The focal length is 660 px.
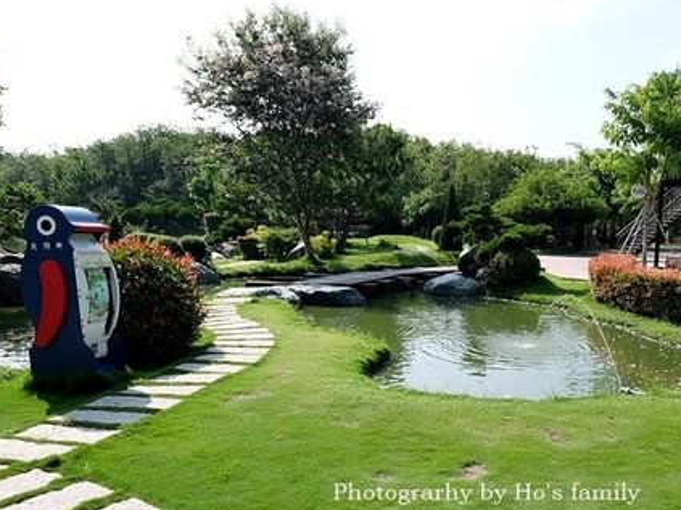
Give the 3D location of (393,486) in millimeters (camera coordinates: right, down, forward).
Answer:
(315, 1379, 3801)

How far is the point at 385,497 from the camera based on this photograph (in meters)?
3.64

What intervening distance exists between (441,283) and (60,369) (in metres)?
11.1

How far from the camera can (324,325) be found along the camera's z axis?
465 inches

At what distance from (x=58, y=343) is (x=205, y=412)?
186 cm

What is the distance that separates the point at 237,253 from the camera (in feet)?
88.4

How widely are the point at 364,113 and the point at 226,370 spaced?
1398cm

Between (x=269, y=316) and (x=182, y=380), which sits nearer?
(x=182, y=380)

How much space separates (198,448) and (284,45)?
1652cm

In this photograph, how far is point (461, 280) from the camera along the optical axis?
54.3 feet

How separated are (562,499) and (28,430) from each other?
389 centimetres

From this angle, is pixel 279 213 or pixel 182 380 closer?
pixel 182 380

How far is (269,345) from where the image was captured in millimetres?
8729

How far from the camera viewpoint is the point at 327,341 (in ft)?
30.1

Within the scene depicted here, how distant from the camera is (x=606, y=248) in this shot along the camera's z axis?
28.0m

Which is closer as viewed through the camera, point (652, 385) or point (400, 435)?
point (400, 435)

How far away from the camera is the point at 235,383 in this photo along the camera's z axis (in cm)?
659

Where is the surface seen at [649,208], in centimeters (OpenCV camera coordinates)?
(785, -123, 1581)

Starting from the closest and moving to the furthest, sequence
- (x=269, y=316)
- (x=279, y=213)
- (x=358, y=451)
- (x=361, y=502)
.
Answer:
(x=361, y=502), (x=358, y=451), (x=269, y=316), (x=279, y=213)

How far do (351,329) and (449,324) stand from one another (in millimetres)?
1934

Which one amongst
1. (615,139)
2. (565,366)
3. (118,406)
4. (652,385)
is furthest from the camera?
(615,139)

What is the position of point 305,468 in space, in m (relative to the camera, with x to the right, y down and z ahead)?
(-0.21, 1.35, 4.13)

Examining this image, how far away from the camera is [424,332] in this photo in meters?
11.3
